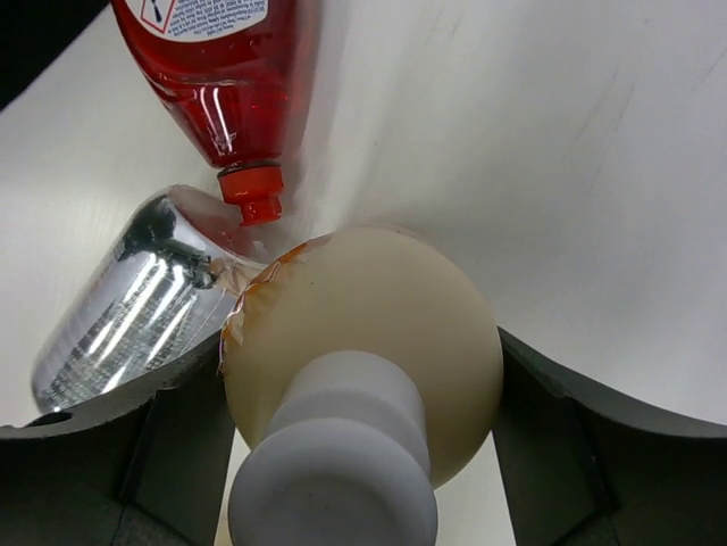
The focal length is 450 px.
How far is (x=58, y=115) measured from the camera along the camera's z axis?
0.848ft

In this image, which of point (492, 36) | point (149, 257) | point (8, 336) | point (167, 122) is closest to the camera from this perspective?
point (149, 257)

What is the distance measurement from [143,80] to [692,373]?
0.327 metres

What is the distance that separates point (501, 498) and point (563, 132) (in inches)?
7.61

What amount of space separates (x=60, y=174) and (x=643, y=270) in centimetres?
32.6

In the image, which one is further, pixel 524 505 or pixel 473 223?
pixel 473 223

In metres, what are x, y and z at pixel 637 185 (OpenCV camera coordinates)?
(0.128, -0.044, 0.209)

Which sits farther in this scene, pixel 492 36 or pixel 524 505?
pixel 492 36

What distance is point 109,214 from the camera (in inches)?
10.25

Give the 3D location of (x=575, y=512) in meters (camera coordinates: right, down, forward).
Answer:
(0.037, 0.041, 0.078)

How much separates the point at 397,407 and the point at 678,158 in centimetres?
20.3

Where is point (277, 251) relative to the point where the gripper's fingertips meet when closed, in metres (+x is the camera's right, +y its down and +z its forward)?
(-0.048, -0.034, 0.095)

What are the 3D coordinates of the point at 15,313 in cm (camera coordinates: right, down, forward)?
(-22.6, 2.3, 28.1)

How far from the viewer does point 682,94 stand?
20.1 cm

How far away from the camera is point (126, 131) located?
0.252 metres

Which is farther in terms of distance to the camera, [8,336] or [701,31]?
[8,336]

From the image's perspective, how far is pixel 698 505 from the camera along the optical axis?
0.053 metres

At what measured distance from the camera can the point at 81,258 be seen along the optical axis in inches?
10.54

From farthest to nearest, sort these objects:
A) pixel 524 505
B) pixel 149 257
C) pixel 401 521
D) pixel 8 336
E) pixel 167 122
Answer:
pixel 8 336 → pixel 167 122 → pixel 149 257 → pixel 524 505 → pixel 401 521

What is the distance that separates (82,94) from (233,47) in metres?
0.123

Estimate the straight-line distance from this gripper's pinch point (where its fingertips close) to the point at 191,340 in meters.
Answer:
0.092

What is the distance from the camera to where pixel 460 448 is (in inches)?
4.39

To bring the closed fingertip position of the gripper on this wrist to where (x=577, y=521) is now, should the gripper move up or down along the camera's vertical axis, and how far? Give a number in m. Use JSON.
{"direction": "down", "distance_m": 0.023}

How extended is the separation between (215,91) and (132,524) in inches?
6.97

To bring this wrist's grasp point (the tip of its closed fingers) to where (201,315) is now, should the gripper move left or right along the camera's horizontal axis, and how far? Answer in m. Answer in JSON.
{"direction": "left", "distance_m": 0.071}

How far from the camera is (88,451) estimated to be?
6.3 cm

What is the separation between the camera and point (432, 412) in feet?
0.347
